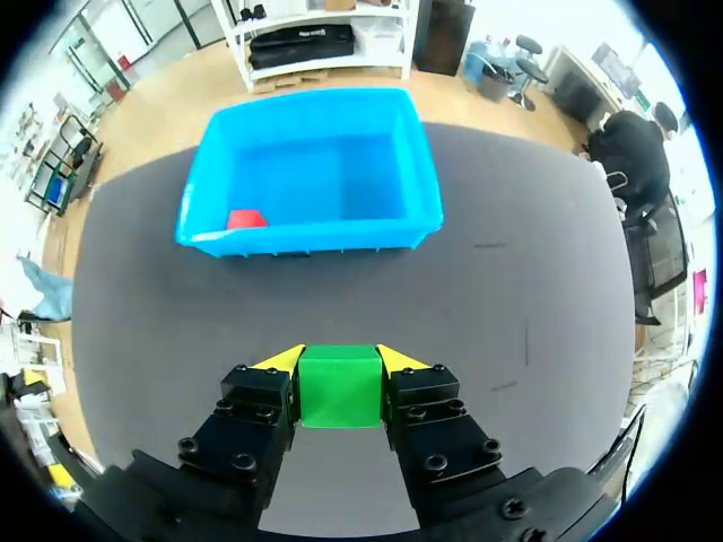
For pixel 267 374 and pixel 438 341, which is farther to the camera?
pixel 438 341

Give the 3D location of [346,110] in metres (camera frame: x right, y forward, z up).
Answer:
(-0.003, 0.228, 0.171)

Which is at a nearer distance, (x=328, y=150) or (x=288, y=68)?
(x=328, y=150)

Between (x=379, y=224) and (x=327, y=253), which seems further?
(x=327, y=253)

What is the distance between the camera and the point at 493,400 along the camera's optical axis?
0.193 m

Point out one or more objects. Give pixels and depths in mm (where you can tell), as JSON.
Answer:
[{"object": "blue plastic box", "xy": [318, 239]}, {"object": "red cube", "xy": [246, 220], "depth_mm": 216}, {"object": "green cube", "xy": [340, 390], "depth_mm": 86}]

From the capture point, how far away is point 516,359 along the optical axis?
0.664 ft

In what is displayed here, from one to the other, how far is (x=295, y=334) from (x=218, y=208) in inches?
6.37

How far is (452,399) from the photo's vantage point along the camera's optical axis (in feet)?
0.230

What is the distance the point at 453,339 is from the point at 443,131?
266 mm

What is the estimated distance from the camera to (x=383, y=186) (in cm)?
25.3

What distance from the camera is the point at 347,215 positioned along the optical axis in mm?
246

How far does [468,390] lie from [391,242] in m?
0.173

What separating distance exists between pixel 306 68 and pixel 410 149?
1565mm

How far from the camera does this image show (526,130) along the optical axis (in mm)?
1144

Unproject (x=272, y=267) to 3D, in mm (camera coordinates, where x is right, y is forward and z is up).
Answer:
(-78, 239, -4)

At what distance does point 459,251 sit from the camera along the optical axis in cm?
23.5

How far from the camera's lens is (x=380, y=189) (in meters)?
0.252
